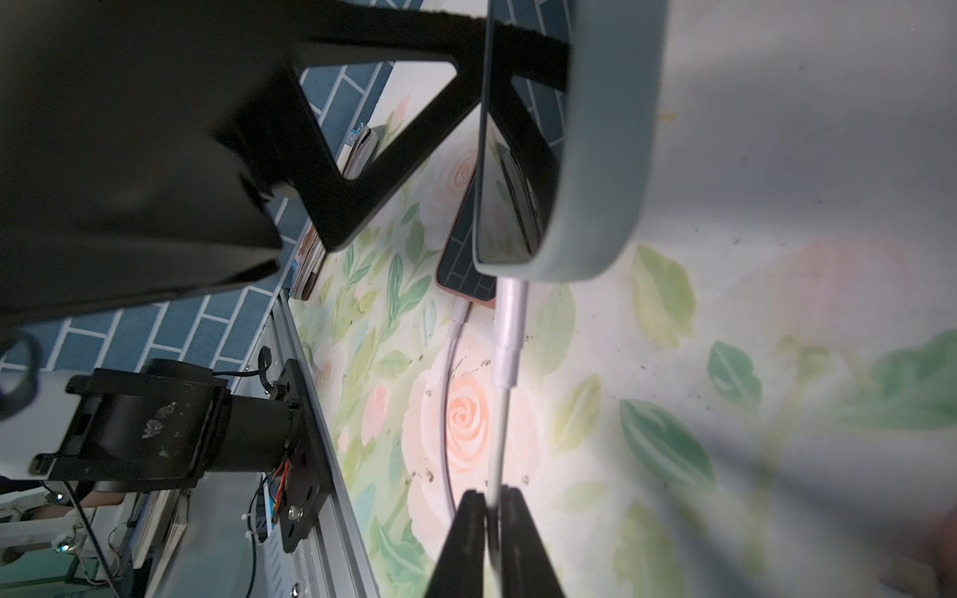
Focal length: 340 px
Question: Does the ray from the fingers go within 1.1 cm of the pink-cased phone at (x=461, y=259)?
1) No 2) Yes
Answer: 1) No

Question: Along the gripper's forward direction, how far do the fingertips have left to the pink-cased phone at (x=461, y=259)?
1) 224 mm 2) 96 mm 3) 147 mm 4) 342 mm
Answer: 3) 147 mm

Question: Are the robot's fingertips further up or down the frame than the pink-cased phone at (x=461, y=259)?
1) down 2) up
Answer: 1) down

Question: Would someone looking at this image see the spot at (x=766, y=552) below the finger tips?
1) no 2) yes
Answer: 2) yes

